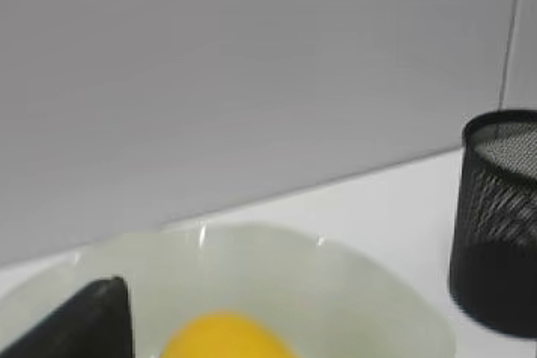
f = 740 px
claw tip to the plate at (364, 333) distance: 24cm
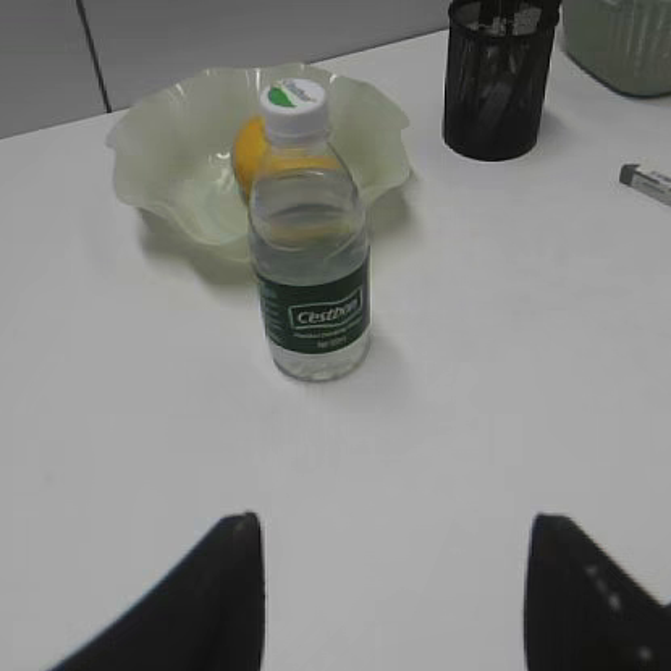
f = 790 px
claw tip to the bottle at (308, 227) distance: 29cm
